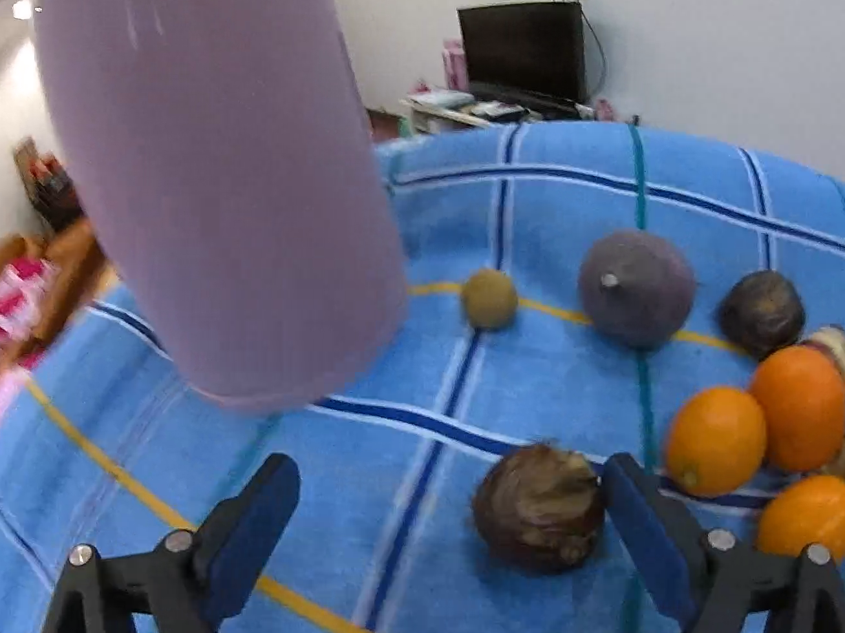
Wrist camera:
With the gripper opened to 6 centimeters, will the small yellow fruit @ (489, 293) fit between the fingers?
[1] Yes
[2] No
Answer: 1
Tell me the distance from the viewpoint to the purple beet @ (636, 284).
[1] 7.9 centimeters
[2] 4.5 centimeters
[3] 13.7 centimeters
[4] 2.6 centimeters
Answer: 3
Depth to the blue checked cloth @ (381, 631), please.
[1] 9.5 centimeters
[2] 15.3 centimeters
Answer: 1
Which is the far one, the dark round fruit @ (539, 511) or the small yellow fruit @ (489, 293)?
[1] the small yellow fruit
[2] the dark round fruit
Answer: 1
How far from the purple beet @ (636, 284) is the dark round fruit @ (539, 511)?
[1] 5.0 centimeters
[2] 9.2 centimeters
[3] 2.7 centimeters
Answer: 2
